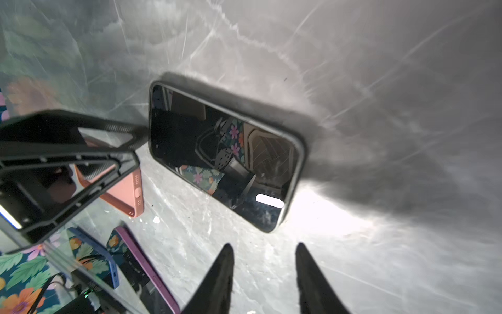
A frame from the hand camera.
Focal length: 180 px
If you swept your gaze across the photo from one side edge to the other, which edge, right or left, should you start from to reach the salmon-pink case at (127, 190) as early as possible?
Left
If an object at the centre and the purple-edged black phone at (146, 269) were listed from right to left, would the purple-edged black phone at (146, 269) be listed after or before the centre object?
After
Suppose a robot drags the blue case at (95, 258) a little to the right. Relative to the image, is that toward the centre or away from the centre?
Toward the centre
